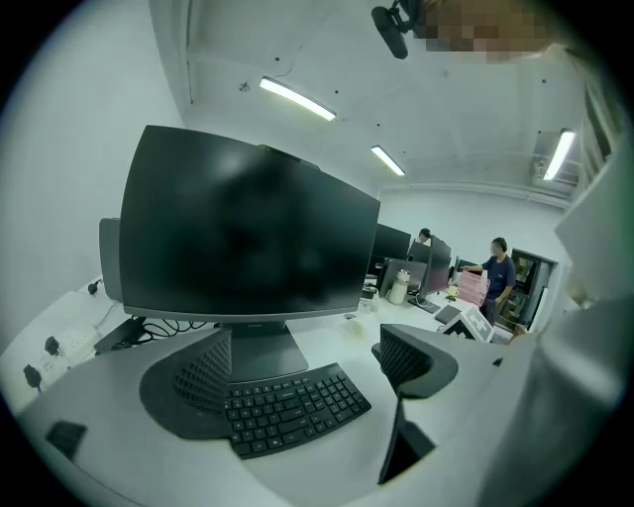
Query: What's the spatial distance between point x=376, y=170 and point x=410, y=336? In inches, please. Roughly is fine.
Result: 191
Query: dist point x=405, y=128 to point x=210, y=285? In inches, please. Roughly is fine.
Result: 143
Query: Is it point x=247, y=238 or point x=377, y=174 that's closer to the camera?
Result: point x=247, y=238
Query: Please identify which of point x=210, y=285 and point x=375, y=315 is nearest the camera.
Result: point x=210, y=285
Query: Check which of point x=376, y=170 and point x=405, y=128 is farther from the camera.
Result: point x=376, y=170
